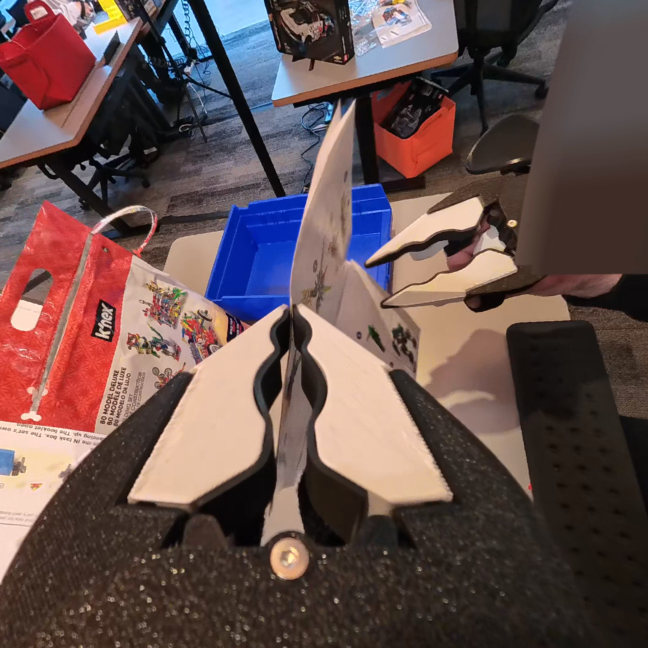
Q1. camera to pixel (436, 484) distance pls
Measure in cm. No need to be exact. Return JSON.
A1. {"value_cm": 7}

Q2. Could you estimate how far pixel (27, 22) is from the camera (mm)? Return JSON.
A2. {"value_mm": 2433}

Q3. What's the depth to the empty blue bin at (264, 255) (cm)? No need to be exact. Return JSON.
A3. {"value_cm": 71}

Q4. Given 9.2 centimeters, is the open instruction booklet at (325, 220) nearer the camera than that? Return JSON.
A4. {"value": false}

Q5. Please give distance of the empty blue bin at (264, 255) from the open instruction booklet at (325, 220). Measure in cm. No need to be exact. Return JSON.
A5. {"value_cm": 56}

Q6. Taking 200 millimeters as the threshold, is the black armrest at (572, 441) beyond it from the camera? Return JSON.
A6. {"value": true}

